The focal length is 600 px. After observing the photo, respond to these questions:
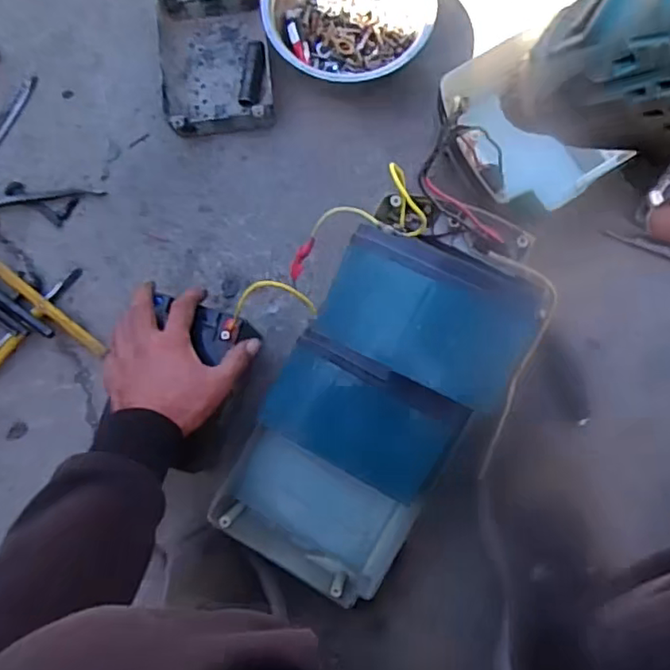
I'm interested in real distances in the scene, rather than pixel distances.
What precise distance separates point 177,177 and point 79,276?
15.8 cm

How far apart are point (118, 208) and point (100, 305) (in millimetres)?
114

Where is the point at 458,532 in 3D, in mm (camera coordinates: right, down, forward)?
(128, 203, 632)

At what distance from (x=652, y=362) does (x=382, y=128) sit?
1.310 feet

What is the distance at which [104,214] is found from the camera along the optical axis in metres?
0.693

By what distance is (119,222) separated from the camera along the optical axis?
68.9 centimetres

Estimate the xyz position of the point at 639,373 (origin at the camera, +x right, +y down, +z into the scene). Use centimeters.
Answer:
(33.2, 4.2, 65.4)

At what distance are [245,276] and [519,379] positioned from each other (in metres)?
0.311

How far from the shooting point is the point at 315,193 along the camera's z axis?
68.4 cm

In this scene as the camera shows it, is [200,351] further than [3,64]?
No

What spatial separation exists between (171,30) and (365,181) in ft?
0.952

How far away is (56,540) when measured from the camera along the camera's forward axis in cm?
38.1

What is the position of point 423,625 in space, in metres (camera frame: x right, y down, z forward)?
(0.088, 0.287, 0.614)

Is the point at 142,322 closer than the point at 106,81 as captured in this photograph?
Yes

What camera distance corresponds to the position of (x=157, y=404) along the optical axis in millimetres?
497

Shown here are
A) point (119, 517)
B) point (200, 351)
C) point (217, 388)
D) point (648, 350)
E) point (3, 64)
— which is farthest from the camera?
point (3, 64)

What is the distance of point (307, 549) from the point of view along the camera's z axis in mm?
614

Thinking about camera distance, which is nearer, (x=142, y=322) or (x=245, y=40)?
(x=142, y=322)

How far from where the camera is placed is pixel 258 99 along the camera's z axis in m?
0.696

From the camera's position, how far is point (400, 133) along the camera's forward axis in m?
0.695

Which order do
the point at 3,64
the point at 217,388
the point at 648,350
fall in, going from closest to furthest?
the point at 217,388 < the point at 648,350 < the point at 3,64

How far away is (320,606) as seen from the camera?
0.600m

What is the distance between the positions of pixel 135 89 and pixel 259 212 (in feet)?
0.702
